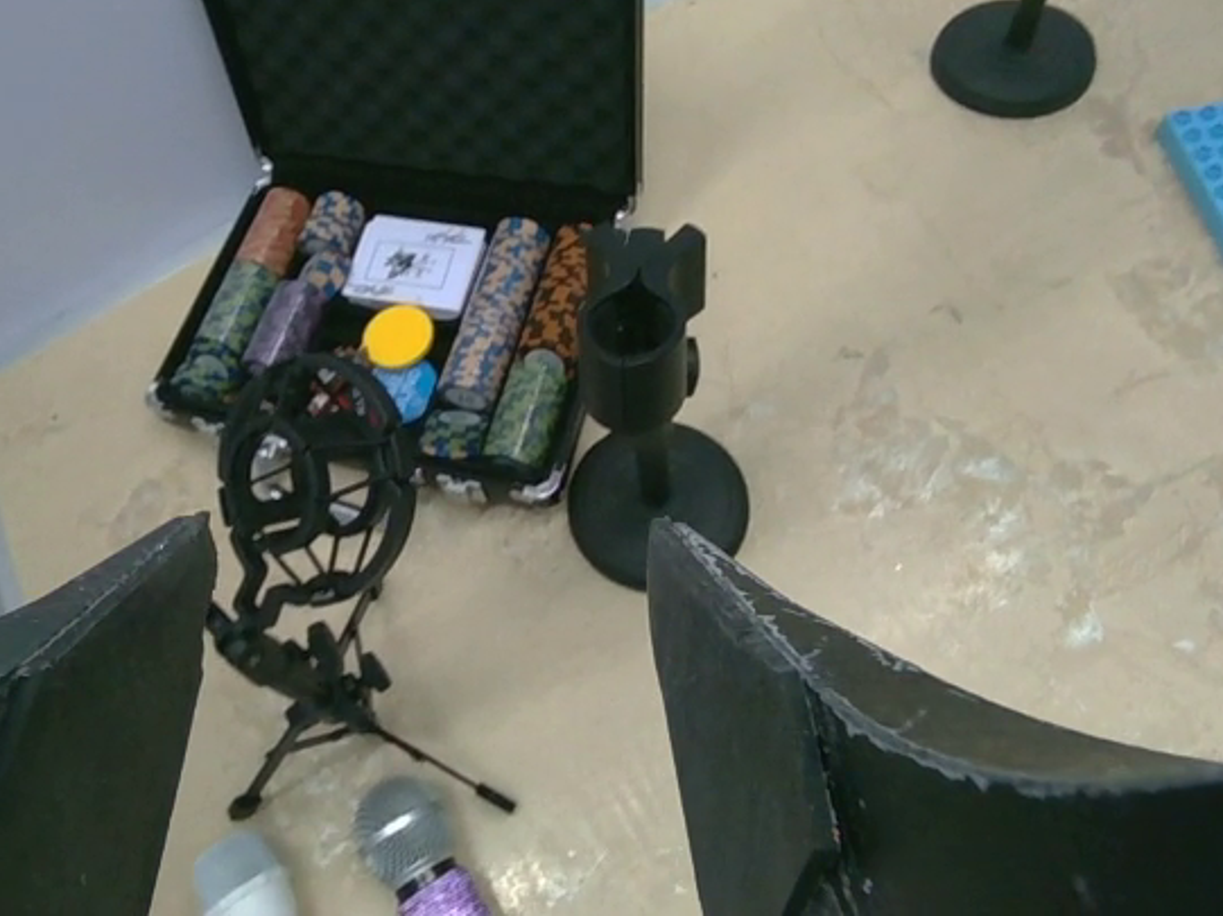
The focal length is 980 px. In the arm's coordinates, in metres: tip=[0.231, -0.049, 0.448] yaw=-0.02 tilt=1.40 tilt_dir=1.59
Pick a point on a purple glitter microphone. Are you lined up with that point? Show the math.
Purple glitter microphone: pixel (403, 831)
Where the gripper would land if lowered vertically: (633, 848)
Offset right in the image ≈ -0.113 m
Offset up in the image ≈ 0.006 m
Image right, in the arm's axes = (cos(yaw), sin(yaw)) = (cos(-0.02), sin(-0.02)) = (1.000, -0.020)
Image up, in the arm's axes = (-sin(yaw), cos(yaw)) = (0.020, 1.000)
Move = offset right * image right + offset up * image up = -0.113 * (1.000, -0.020) + 0.006 * (0.020, 1.000) = (-0.113, 0.008) m
New position = tip + move = (0.231, -0.049) + (-0.113, 0.008) = (0.118, -0.041) m
Distance to move = sqrt((-0.113)^2 + 0.008^2) = 0.113 m
Lined up (within 0.02 m)? 0.113 >= 0.02, so no
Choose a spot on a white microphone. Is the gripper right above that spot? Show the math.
White microphone: pixel (236, 860)
Where the gripper would land if lowered vertically: (633, 848)
Offset right in the image ≈ -0.206 m
Offset up in the image ≈ -0.006 m
Image right, in the arm's axes = (cos(yaw), sin(yaw)) = (cos(-0.02), sin(-0.02)) = (1.000, -0.020)
Image up, in the arm's axes = (-sin(yaw), cos(yaw)) = (0.020, 1.000)
Move = offset right * image right + offset up * image up = -0.206 * (1.000, -0.020) + (-0.006) * (0.020, 1.000) = (-0.206, -0.002) m
New position = tip + move = (0.231, -0.049) + (-0.206, -0.002) = (0.025, -0.051) m
Distance to move = sqrt((-0.206)^2 + (-0.002)^2) = 0.206 m
Lined up (within 0.02 m)? 0.206 >= 0.02, so no
